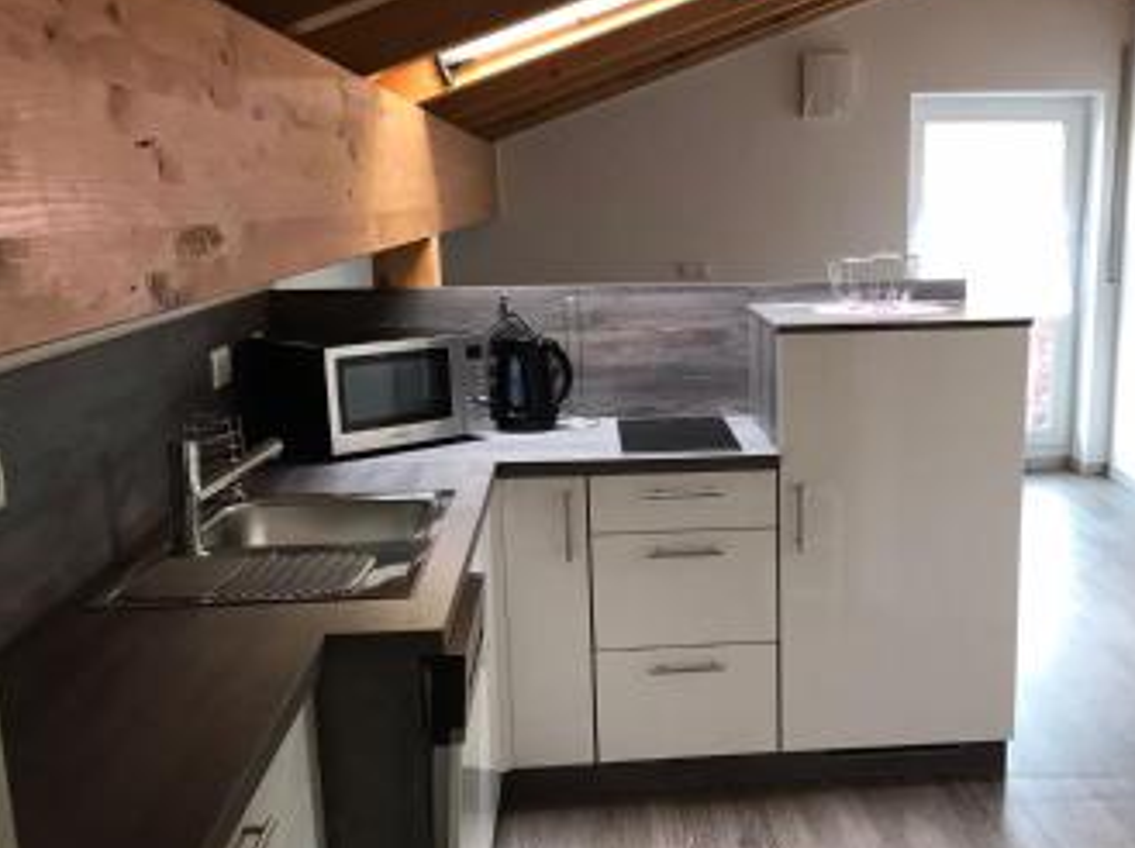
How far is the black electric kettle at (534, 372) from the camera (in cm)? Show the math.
Opposite edges: (506, 295), (512, 432)
Actual size ~ 36.3 cm
Size in pixels = sqrt((512 - 506)**2 + (432 - 295)**2) = 137 px
Focal length ~ 1430 px
Distance from the camera = focal length * actual size / size in pixels = 1430 * 36.3 / 137 = 378.9 cm
